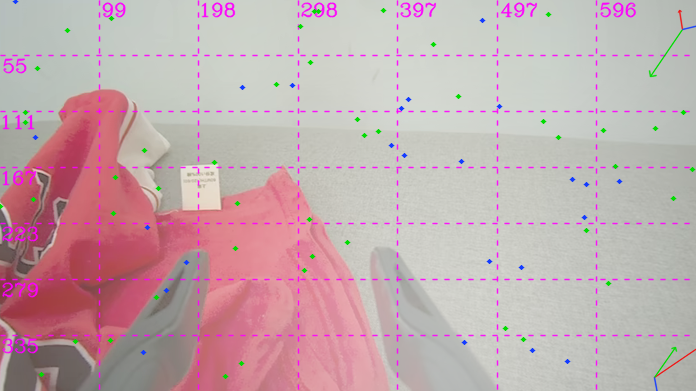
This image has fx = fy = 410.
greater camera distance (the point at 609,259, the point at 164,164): point at 164,164
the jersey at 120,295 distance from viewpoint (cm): 20.8
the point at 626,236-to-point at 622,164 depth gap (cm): 8.7
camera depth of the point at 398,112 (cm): 59.2
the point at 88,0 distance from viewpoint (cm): 60.6
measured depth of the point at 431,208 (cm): 28.1
